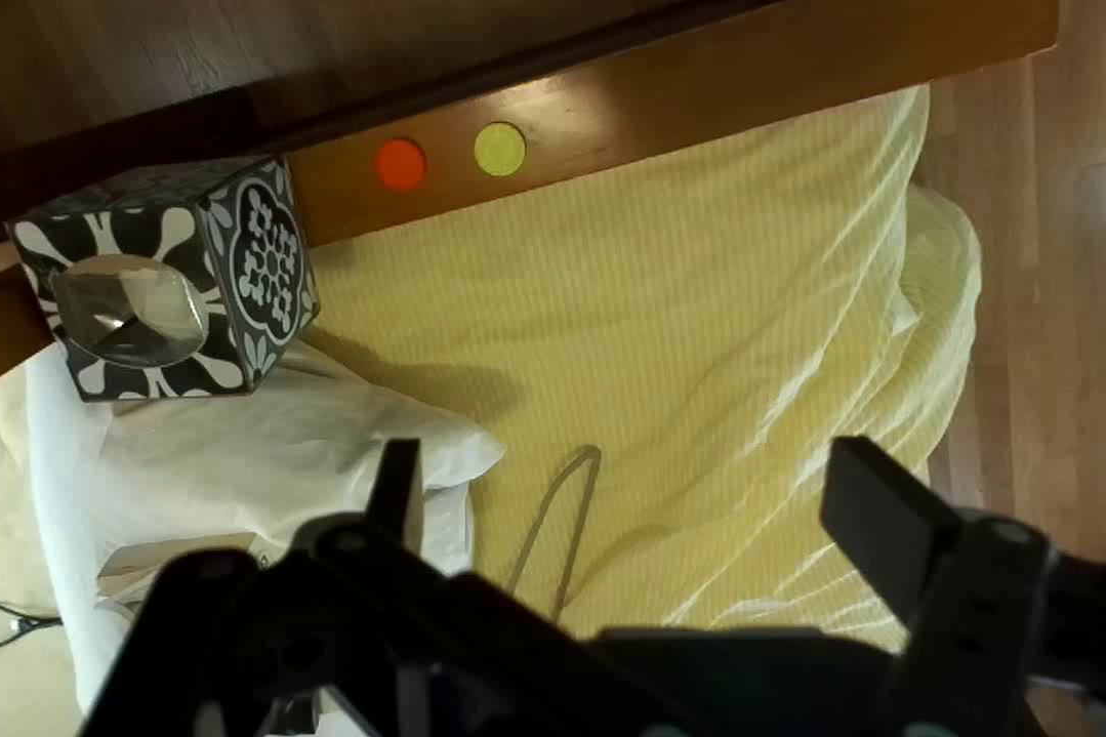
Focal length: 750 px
Check whether the width of the red disc at (400, 163) is under 20 mm. Return a boolean. False
Let's figure out how wide the yellow disc at (499, 149) is. Answer in mm. 36 mm.
Distance between the red disc at (400, 163) and the patterned tissue box at (155, 309) please
Answer in mm. 188 mm.
